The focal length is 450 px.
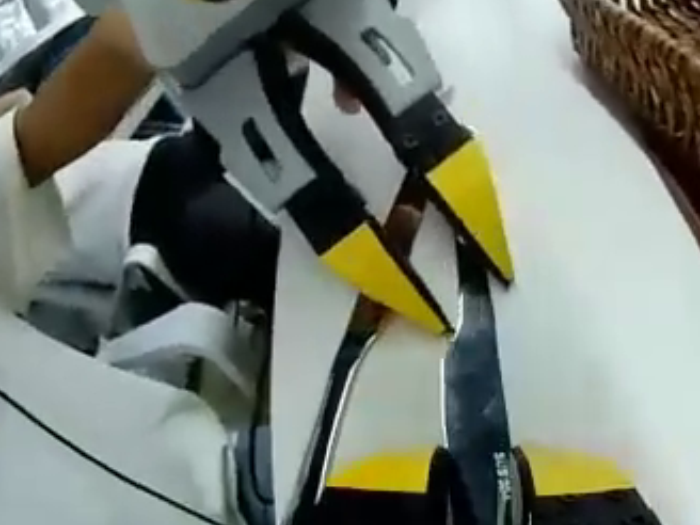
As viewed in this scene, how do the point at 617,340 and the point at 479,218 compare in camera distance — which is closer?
the point at 617,340

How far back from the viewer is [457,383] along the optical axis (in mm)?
143

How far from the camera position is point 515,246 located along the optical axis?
0.162 metres

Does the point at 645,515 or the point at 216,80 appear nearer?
the point at 645,515

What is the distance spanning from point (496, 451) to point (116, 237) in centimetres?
96.5

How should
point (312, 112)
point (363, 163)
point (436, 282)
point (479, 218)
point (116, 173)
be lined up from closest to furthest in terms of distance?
point (479, 218)
point (436, 282)
point (363, 163)
point (312, 112)
point (116, 173)

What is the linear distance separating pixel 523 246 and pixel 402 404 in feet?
0.241

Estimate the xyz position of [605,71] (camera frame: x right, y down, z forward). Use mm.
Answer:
(115, -92, 175)

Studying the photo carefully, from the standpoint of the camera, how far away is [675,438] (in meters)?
0.091

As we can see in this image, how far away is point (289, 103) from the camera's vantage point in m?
0.161

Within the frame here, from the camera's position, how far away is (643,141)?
0.153 meters

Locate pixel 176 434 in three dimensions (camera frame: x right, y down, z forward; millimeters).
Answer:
(-175, 159, 389)

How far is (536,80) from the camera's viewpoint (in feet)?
0.715

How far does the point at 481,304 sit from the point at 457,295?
0.011 meters

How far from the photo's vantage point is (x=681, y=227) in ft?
0.403

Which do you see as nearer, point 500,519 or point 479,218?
point 500,519

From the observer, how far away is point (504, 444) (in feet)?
0.395

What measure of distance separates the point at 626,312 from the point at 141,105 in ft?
7.206

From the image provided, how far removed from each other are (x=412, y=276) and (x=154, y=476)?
305 mm

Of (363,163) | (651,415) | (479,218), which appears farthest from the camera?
(363,163)

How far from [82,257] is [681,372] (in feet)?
3.629

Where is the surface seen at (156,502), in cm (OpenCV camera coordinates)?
(-16.6, 18.4, 30.1)

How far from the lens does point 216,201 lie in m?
0.784
